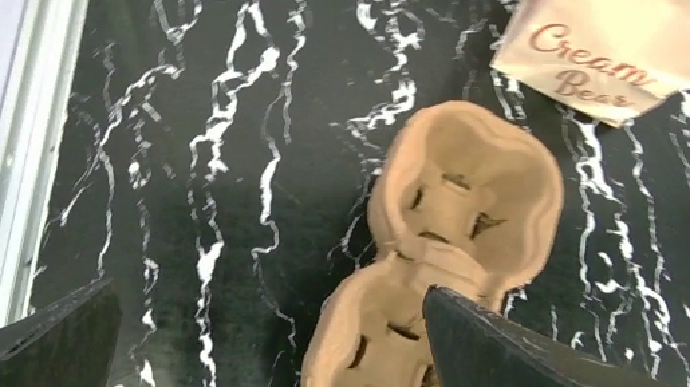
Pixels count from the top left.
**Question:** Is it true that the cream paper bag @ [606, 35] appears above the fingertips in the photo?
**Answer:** yes

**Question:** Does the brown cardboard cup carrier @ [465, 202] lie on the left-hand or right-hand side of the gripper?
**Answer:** right

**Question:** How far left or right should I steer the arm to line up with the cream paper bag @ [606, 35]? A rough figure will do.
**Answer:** right 21 cm

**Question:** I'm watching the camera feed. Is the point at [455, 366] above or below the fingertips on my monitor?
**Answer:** below

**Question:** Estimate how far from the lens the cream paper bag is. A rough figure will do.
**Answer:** 34 cm

